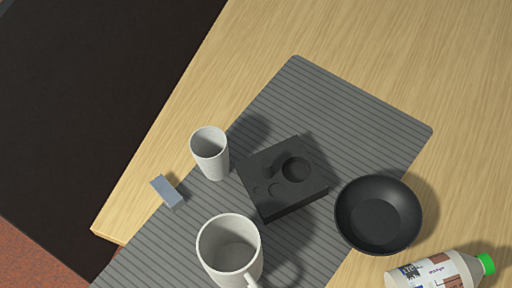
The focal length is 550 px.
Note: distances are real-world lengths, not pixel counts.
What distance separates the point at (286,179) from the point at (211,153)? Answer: about 13.1 cm
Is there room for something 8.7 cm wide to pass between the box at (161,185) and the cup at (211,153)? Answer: no
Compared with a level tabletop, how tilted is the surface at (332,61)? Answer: about 0°
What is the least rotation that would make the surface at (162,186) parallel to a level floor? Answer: about 0°
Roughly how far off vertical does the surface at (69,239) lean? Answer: about 0°
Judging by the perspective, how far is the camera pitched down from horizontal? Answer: about 60°
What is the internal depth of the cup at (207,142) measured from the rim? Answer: about 8.4 cm
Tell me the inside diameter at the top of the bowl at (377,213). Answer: about 12.1 cm
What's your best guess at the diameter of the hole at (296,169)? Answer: about 4.5 cm
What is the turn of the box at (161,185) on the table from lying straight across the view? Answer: about 50°
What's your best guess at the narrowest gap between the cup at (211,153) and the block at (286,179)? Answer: about 0.8 cm
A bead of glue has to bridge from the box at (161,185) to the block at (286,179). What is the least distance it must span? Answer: about 9.3 cm
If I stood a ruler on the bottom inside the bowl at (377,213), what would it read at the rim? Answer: about 3.0 cm
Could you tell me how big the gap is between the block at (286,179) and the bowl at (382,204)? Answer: about 2.0 cm
